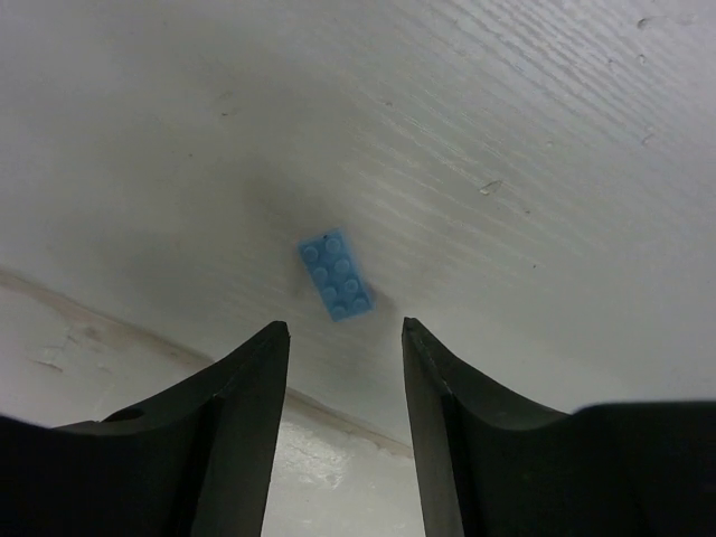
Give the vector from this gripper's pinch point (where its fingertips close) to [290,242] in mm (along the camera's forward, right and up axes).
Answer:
(1, -18, 29)

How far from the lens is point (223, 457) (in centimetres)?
8.1

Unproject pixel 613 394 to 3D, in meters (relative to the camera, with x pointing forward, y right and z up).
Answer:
(0.180, 0.104, -0.050)

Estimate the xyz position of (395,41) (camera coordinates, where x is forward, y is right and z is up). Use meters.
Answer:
(0.125, 0.010, 0.065)

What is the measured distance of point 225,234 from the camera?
0.148m

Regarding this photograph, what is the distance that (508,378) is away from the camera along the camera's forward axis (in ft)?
0.575

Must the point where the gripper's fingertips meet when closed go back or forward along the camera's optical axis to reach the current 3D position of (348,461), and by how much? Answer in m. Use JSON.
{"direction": "forward", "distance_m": 0.044}

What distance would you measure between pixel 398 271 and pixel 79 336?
0.121m

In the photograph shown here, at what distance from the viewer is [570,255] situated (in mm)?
153

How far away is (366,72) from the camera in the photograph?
12.8cm

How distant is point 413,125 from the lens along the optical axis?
134 millimetres

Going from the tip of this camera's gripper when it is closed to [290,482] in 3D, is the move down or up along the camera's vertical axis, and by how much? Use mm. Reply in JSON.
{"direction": "down", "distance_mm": 76}

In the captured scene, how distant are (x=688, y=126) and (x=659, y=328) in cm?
7.4

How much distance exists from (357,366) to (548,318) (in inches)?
2.92

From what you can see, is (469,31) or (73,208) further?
(73,208)

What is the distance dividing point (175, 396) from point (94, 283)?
94 millimetres

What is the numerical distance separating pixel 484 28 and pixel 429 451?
113mm

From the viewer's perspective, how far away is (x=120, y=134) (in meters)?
0.134

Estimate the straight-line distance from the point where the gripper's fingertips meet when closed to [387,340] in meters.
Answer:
0.025

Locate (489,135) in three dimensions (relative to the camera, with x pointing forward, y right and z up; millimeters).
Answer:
(136, 40, 42)

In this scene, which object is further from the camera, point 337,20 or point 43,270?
point 43,270

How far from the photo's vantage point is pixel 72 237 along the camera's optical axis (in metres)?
0.148

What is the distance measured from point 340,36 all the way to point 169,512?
12.0cm

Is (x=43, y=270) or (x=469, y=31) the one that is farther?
(x=43, y=270)

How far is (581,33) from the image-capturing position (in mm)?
124
